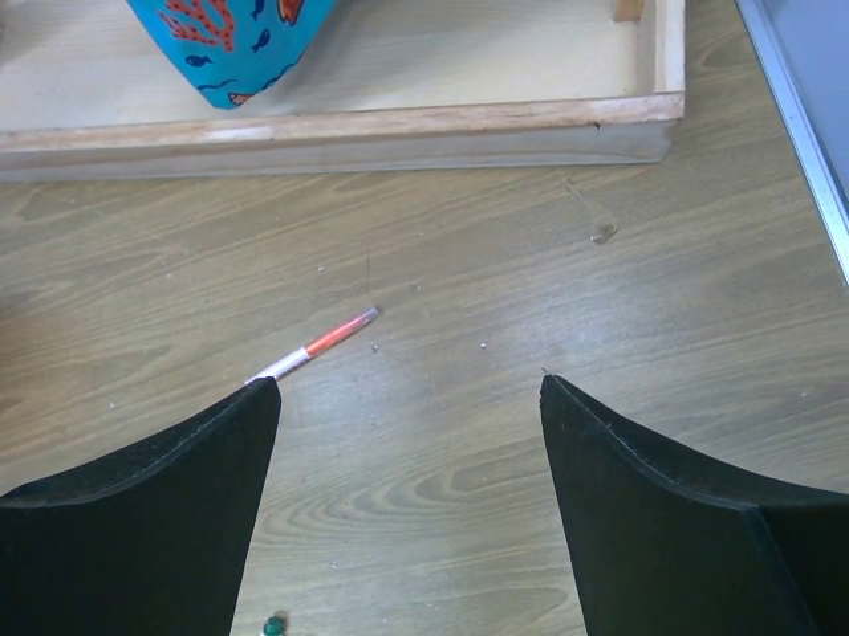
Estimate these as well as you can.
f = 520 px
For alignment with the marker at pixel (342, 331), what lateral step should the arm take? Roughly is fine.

left: 5 cm

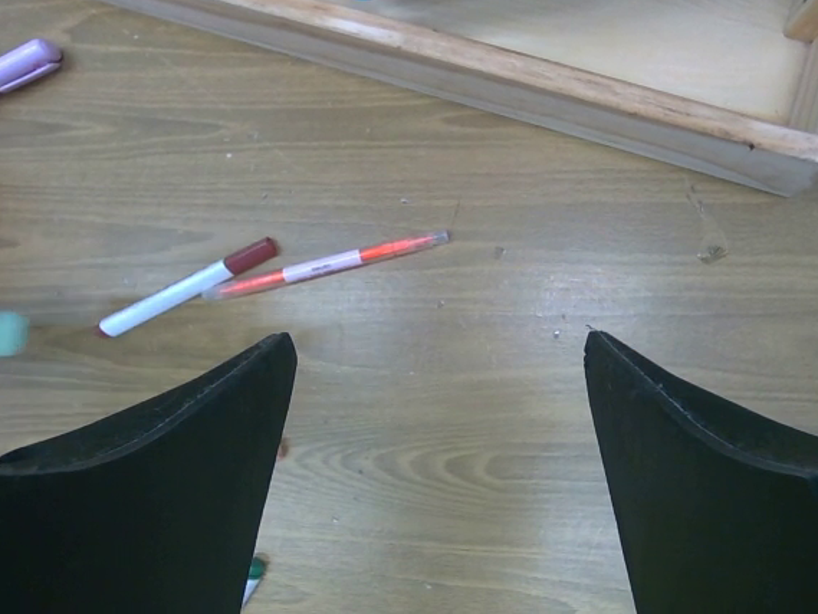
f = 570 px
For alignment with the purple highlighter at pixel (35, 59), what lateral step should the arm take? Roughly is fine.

left: 27 cm

